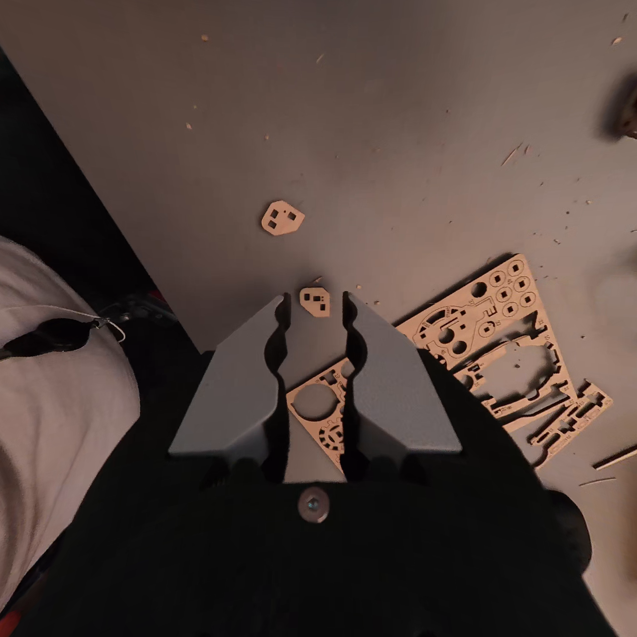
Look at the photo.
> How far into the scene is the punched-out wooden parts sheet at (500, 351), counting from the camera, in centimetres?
18.6 cm
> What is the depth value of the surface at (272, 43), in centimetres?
12.7 cm
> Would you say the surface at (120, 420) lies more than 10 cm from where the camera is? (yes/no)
yes
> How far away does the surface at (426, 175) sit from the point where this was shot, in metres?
0.150 m
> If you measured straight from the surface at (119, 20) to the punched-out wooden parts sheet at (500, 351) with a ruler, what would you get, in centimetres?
27.5 cm
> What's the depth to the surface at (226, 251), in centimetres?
15.5 cm
